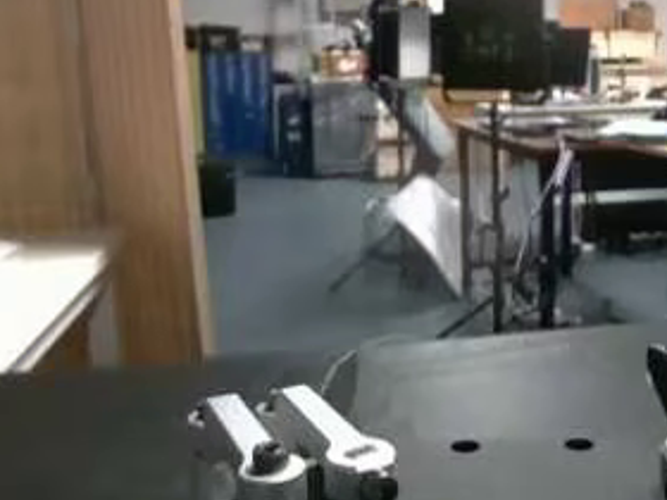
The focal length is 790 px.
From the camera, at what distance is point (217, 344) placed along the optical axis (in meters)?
3.05

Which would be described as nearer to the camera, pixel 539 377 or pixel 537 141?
pixel 539 377

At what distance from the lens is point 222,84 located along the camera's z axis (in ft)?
26.04

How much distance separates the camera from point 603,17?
6.80 metres

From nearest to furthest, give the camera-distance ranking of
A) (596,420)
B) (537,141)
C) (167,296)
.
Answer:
(596,420) < (167,296) < (537,141)

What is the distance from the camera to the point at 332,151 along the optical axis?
6.53m

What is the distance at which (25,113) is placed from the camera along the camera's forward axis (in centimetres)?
145.3

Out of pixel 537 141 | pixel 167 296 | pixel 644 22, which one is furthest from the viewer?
pixel 644 22

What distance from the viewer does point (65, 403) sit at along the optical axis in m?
0.65

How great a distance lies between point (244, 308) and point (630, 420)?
117.72 inches

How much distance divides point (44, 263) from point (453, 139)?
324.3 cm

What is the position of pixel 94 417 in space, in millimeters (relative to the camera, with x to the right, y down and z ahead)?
(-169, 120, 619)

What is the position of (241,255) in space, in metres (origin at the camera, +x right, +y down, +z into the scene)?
(-0.463, 0.023, 4.335)

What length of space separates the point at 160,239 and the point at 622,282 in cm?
268.5

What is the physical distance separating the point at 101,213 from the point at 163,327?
35.1 centimetres

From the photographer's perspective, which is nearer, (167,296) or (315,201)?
(167,296)

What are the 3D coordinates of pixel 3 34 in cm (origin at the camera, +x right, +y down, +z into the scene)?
(-54.8, -36.8, 141.0)

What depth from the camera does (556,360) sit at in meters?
0.65

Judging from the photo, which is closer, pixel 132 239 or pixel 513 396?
pixel 513 396

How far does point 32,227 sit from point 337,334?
1679mm

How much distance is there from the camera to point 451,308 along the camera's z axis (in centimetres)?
324.9

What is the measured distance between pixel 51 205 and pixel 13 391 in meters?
0.89

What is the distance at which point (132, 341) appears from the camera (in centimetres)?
132.6
